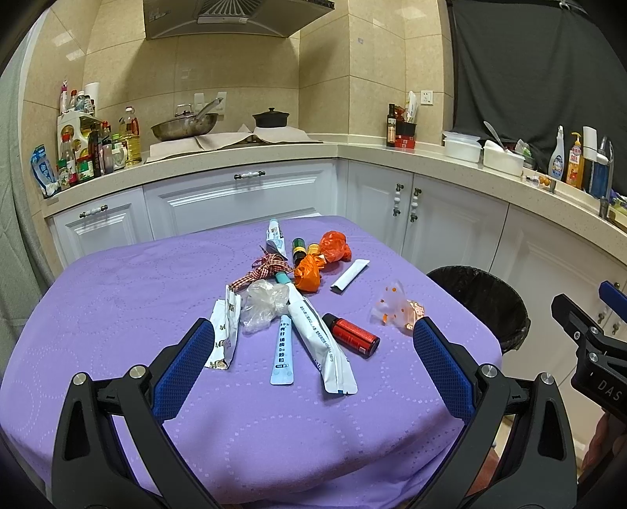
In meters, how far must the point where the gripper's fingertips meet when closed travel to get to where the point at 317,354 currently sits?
0.121

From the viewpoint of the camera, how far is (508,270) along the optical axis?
526 mm

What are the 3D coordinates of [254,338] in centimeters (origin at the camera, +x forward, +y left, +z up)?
(26.6, 7.2, -10.0)

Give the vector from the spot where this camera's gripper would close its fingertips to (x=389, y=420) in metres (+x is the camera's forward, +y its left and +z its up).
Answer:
(0.044, -0.067, -0.117)

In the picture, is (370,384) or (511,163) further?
(511,163)

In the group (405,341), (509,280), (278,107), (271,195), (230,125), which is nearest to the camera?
(405,341)

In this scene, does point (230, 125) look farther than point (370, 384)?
Yes

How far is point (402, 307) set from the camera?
0.272 m

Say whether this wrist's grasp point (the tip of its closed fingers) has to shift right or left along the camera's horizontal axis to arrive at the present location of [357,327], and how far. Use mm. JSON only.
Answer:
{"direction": "right", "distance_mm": 46}

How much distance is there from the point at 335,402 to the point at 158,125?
1109mm

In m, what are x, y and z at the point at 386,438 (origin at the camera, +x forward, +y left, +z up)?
(0.158, -0.062, -0.161)

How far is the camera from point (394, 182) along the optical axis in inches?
32.05

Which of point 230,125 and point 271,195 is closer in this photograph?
point 271,195

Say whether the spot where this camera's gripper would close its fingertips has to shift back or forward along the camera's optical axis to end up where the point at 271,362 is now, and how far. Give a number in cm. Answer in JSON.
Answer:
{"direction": "forward", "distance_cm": 10.6}

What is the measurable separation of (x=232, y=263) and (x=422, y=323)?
0.374 m

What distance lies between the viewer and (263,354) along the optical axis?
9.66 inches

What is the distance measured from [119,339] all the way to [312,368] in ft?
0.856

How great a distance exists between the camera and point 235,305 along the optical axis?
0.278 metres

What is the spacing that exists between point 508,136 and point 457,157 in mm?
349

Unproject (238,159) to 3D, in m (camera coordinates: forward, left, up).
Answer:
(0.784, 0.274, 0.332)

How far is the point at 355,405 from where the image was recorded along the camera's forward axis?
19.2 centimetres

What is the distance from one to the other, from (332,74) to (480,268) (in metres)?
1.150

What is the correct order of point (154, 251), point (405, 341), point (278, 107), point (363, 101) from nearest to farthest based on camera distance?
point (405, 341), point (154, 251), point (363, 101), point (278, 107)

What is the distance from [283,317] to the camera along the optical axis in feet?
0.910

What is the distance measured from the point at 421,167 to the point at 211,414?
78.4cm

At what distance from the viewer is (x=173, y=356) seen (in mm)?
74

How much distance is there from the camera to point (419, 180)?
2.368ft
